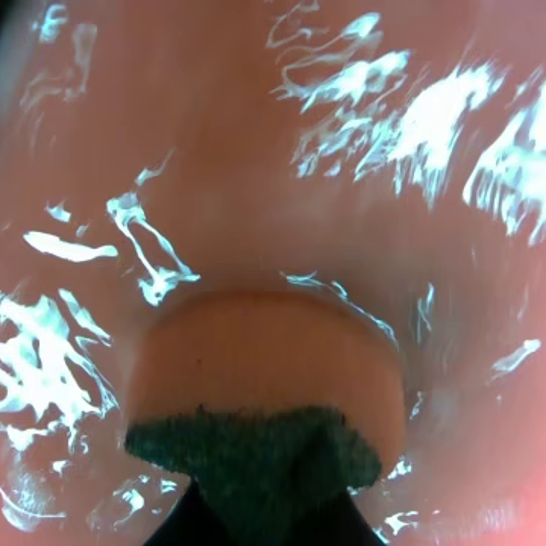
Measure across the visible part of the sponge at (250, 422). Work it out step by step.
Real size ≈ 3.8 cm
Edges: (198, 487), (344, 309)
Size in pixels = √((344 - 198)² + (487 - 309)²) = 230 px
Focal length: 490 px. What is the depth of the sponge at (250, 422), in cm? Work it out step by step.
Distance from the camera = focal length × real size / size in pixels = 490 × 3.8 / 230 = 8.1 cm
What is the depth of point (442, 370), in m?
0.091
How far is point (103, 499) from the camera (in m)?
0.104
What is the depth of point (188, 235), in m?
0.082
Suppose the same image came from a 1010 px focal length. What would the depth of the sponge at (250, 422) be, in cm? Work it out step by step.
Distance from the camera = focal length × real size / size in pixels = 1010 × 3.8 / 230 = 16.7 cm
